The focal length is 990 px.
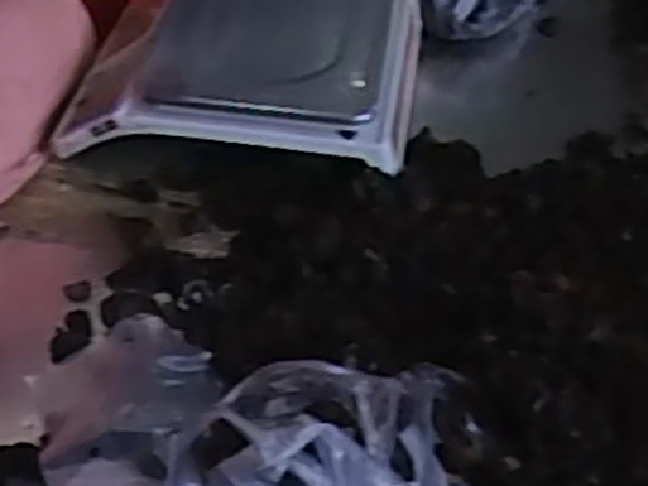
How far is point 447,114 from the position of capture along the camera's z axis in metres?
1.08

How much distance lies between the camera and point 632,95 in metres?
1.13

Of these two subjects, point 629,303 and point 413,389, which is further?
point 629,303

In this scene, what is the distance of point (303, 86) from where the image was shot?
3.094 feet

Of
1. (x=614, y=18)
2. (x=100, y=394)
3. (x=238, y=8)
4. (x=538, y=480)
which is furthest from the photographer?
(x=614, y=18)

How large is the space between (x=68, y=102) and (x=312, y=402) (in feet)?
1.75

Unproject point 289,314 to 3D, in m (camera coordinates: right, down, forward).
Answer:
(-0.028, 0.058, 0.792)

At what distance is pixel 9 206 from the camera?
0.96m

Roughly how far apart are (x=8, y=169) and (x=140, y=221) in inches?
5.42

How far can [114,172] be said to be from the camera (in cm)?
98.1

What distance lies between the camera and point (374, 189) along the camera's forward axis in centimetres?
88.9

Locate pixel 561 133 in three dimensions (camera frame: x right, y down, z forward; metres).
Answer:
(0.250, -0.115, 1.062)

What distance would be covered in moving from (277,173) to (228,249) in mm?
103

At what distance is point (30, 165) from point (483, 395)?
0.52 meters

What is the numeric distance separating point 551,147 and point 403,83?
0.543ft

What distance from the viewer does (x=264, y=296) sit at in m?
0.82

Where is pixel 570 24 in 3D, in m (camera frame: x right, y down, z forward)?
(0.309, -0.274, 1.273)

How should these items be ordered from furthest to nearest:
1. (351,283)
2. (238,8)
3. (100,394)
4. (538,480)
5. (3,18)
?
(238,8) → (3,18) → (351,283) → (100,394) → (538,480)

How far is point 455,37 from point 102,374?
0.63m

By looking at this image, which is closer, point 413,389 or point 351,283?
point 413,389

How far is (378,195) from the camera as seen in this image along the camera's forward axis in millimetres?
883

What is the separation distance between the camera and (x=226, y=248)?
906mm

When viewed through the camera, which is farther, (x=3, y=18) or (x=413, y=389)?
(x=3, y=18)
